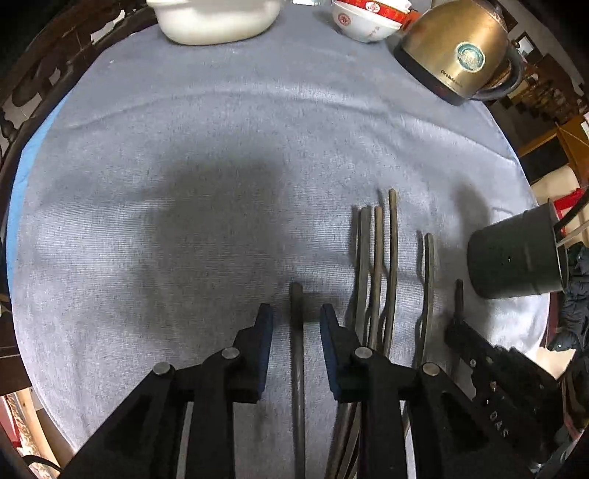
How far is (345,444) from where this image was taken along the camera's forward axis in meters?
0.119

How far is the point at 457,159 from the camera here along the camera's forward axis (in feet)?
0.668

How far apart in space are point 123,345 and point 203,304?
0.065 meters

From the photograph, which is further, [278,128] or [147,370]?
[278,128]

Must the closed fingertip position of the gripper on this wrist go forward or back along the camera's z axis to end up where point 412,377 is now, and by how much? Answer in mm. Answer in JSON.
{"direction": "back", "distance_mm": 64}

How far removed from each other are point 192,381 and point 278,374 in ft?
0.225

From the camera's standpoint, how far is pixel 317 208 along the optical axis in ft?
0.487

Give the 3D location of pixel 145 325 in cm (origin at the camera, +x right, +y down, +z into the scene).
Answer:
(-9.0, 4.4, 11.1)

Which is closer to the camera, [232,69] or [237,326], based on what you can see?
[237,326]

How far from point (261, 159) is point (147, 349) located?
0.481 ft

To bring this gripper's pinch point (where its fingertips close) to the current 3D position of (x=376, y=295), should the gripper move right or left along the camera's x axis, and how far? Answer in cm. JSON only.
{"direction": "right", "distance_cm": 5.5}

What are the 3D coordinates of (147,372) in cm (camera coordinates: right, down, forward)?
(-9.1, 7.4, 10.5)

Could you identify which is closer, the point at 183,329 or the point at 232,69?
the point at 183,329

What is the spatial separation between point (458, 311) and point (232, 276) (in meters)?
0.182

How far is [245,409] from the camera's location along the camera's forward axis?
0.372 feet

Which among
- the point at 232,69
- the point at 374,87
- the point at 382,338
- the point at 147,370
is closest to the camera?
the point at 147,370

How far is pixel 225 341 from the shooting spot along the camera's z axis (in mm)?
120

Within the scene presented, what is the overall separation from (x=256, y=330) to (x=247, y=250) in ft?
0.174

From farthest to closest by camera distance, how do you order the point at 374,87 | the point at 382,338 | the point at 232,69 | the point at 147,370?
the point at 374,87, the point at 232,69, the point at 382,338, the point at 147,370

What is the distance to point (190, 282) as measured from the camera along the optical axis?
0.402 ft

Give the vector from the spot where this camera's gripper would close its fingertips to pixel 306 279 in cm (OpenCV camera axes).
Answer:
(0.8, -1.9, 0.7)

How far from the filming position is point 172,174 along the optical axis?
132 millimetres

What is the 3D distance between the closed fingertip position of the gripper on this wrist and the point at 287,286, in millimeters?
16

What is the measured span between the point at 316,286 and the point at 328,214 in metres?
0.049

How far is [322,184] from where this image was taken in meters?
0.153

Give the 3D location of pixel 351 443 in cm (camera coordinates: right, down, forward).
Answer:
(4.3, 14.1, 12.0)

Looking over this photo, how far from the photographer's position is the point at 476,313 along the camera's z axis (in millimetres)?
165
